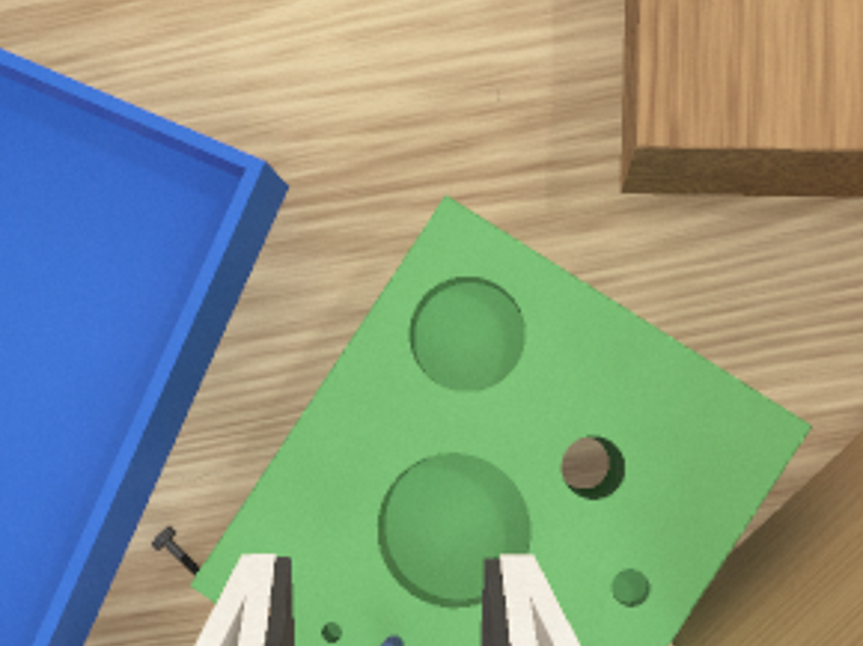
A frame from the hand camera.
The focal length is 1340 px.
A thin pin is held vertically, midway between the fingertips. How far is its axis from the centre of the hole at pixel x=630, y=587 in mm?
37

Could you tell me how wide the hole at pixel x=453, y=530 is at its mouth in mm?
33

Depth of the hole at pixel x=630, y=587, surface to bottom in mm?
9

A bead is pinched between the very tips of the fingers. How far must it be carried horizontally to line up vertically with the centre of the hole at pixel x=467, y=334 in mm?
39

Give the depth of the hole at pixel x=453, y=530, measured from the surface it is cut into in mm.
15

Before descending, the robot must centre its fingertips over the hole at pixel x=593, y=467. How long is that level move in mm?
30

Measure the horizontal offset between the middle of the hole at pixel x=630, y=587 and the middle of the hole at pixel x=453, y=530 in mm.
38

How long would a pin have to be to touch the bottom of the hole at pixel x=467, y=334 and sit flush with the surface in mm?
13

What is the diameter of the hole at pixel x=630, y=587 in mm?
8

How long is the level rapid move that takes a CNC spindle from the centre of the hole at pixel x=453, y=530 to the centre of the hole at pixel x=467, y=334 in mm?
42

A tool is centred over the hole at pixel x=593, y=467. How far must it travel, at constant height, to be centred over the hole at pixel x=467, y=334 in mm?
39

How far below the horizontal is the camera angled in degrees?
83

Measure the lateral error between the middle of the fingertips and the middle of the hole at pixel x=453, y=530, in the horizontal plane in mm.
3

